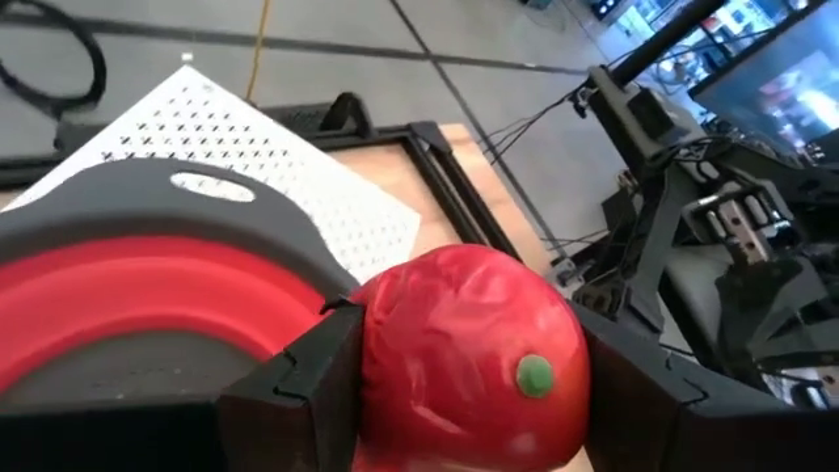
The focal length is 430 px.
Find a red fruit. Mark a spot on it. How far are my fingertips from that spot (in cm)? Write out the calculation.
Where the fingertips would meet: at (462, 314), depth ≈ 11.0 cm
Red fruit: at (467, 314), depth ≈ 8.0 cm
Ahead = object depth - fingertip depth = 8.0 - 11.0 = -3.0 cm
Right of the fingertips ≈ -0.2 cm
Down from the fingertips ≈ -0.5 cm
Distance = sqrt(ahead^2 + right^2 + down^2) = sqrt((-3.0)^2 + (-0.2)^2 + (-0.5)^2) = 3.0 cm
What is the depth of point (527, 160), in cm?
269.3
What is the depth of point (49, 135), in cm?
116.3
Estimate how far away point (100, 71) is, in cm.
117.3
